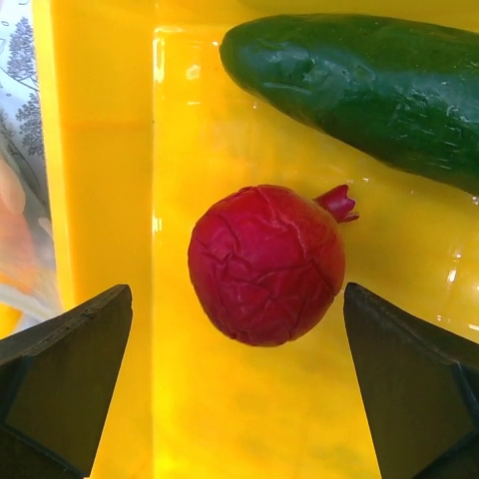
<question>Judging by the photo, are the gripper fingertips left of the red fruit at (265,253) or right of it?</question>
<answer>left</answer>
<question>in the photo, does the dark green cucumber have to go down or up to get to the red fruit at (265,253)?</question>
<answer>down</answer>
<question>In which direction, left or right, would the dark green cucumber need to slide to be horizontally centred in this wrist-camera image?</question>
<answer>left</answer>
